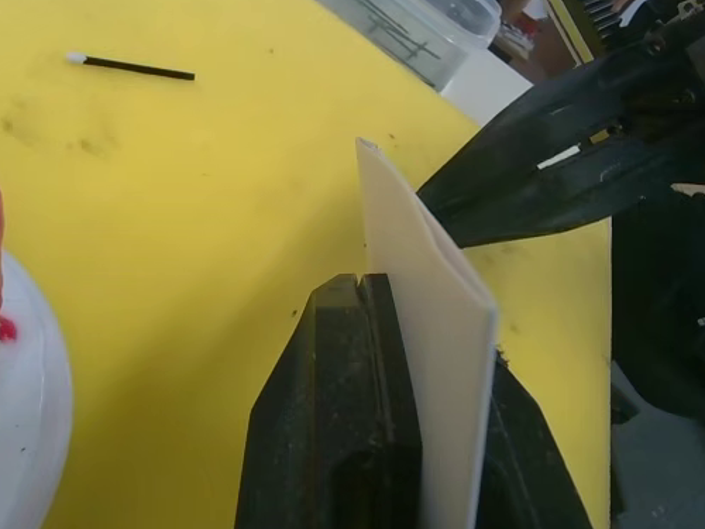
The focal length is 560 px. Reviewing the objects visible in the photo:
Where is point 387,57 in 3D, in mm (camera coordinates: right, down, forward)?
(24, -143, 382)

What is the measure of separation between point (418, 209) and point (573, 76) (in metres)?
0.08

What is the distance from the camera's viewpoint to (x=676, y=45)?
12.3 cm

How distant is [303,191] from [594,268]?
19.8 centimetres

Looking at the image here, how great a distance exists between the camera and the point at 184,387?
0.16 meters

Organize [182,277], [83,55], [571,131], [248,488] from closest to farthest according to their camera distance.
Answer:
[248,488]
[571,131]
[182,277]
[83,55]

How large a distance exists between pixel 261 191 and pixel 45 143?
0.264ft

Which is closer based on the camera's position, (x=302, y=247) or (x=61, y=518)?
(x=61, y=518)

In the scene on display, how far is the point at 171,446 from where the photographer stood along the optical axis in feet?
0.47

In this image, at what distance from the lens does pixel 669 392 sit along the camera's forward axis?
3.304 ft

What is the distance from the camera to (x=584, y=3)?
146 mm

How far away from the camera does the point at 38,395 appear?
0.409 ft

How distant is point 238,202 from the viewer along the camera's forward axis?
215mm

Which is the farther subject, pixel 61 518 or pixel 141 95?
pixel 141 95

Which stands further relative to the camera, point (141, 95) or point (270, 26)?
point (270, 26)

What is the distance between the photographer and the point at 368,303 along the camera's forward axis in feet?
0.26

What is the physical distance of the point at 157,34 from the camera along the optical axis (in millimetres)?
257

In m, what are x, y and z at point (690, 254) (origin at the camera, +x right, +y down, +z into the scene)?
(0.536, -0.016, 0.897)

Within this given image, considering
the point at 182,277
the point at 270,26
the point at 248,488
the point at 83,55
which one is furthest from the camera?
the point at 270,26

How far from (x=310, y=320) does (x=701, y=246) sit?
38.94 inches

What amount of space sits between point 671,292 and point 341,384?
100.0cm

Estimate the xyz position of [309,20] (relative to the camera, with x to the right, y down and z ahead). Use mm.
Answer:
(-28, -159, 356)

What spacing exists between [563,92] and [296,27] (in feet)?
0.85
